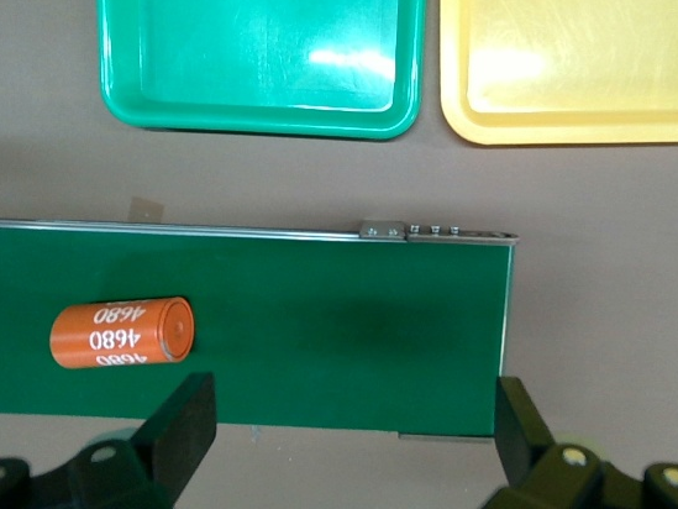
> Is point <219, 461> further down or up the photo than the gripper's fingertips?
Down
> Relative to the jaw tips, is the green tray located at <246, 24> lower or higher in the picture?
Higher
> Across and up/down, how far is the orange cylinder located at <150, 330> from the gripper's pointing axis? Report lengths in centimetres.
Left 14.9 cm / down 3.5 cm
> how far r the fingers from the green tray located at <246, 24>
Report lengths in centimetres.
32.7 cm
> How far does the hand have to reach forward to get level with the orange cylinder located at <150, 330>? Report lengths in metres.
0.152 m
